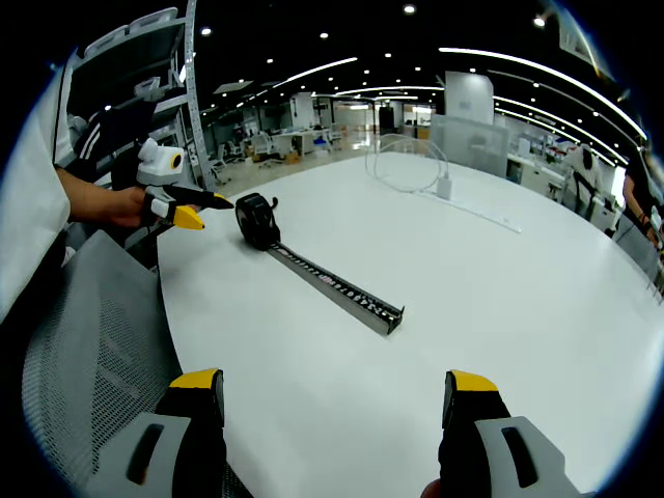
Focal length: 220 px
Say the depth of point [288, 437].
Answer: 131 millimeters
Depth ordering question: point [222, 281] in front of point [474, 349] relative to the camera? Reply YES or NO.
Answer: NO
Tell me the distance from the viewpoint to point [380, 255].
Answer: 307 millimeters
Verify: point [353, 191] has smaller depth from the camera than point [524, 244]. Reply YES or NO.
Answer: NO
